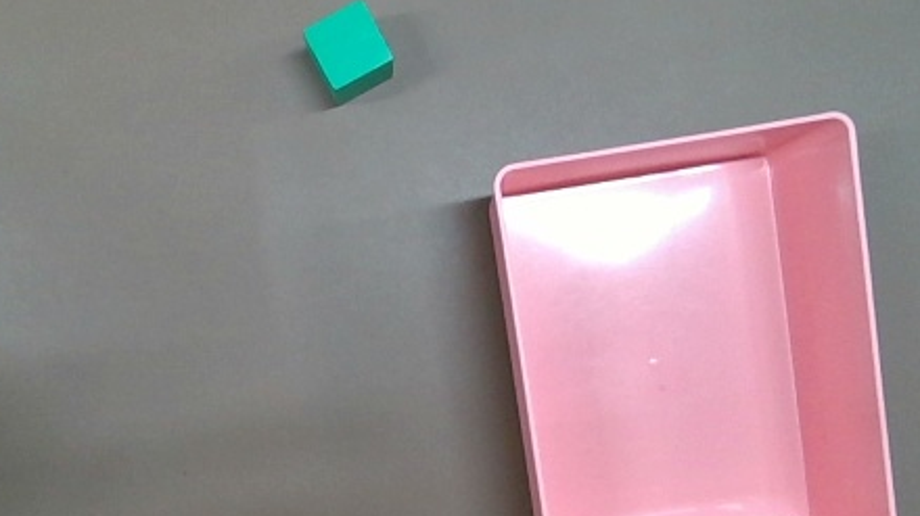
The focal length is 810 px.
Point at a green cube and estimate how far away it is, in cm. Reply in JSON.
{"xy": [350, 51], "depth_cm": 57.5}
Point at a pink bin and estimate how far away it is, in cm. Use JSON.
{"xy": [674, 151], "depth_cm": 56.2}
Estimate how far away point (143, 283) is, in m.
0.641
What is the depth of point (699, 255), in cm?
63.5
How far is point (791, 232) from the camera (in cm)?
61.7
